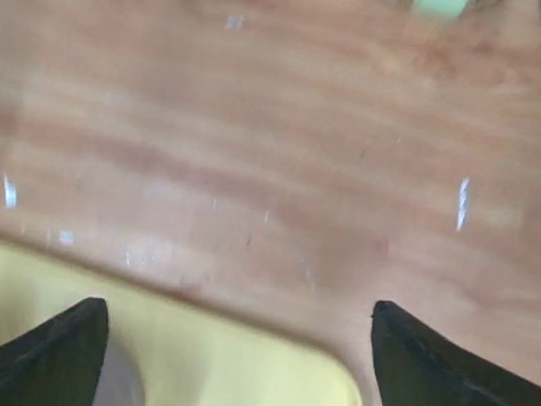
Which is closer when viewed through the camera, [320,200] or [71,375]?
[71,375]

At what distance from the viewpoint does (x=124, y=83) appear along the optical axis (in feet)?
1.018

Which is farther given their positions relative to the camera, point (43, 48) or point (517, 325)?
point (43, 48)

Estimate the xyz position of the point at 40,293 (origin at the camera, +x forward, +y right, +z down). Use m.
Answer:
(0.312, -0.132, 0.052)

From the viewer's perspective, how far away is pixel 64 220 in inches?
12.36

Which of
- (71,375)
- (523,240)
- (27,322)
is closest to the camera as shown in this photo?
(71,375)

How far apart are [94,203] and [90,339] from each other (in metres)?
0.192

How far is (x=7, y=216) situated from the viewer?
31.7 cm

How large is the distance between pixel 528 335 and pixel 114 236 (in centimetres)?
23.4

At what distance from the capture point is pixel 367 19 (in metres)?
0.299

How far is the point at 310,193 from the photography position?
302 millimetres

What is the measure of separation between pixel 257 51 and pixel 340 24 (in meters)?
0.046

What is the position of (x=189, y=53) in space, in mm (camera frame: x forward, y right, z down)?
(307, -44, -81)

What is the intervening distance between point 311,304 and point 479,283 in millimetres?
90

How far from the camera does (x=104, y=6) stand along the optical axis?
0.311m

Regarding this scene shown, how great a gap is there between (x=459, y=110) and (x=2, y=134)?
254 millimetres

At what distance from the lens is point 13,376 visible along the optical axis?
91 mm

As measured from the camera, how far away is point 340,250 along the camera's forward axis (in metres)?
0.301

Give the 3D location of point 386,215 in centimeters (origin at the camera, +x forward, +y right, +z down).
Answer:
(29.8, 6.3, 0.7)

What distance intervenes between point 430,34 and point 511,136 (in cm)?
6.8

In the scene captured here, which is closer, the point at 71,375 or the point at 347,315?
the point at 71,375

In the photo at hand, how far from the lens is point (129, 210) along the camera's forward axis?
311 mm

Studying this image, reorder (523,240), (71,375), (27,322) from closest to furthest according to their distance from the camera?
(71,375), (523,240), (27,322)
